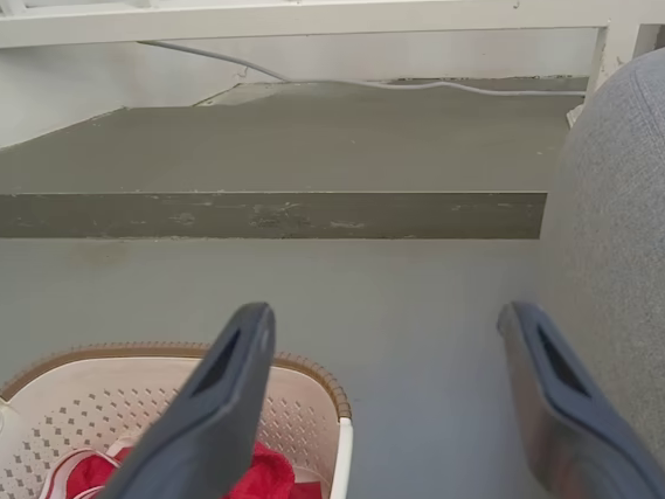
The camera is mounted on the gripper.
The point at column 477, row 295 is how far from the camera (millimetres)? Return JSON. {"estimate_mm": 657}
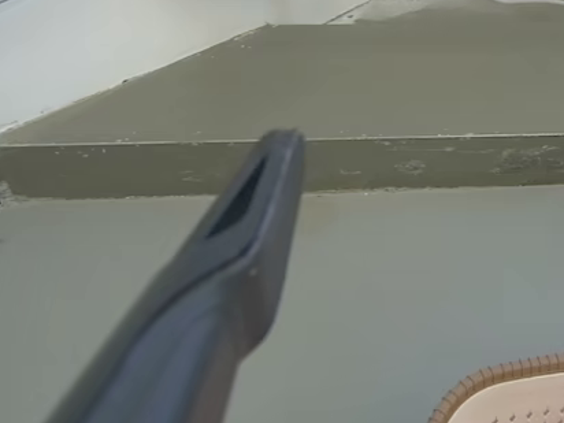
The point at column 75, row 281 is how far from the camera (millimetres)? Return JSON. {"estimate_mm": 713}
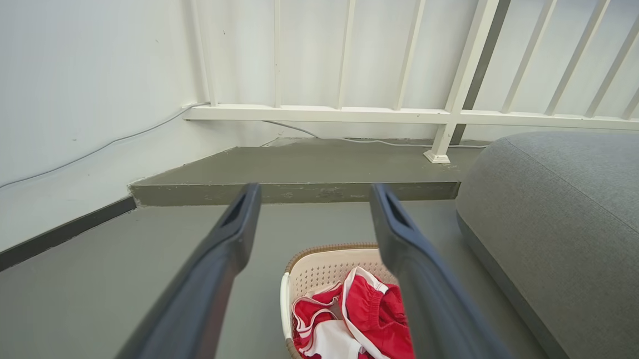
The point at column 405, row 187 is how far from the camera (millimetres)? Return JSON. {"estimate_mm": 879}
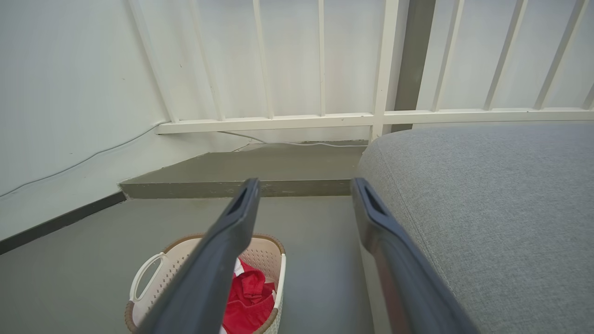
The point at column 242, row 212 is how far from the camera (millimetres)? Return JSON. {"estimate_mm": 88}
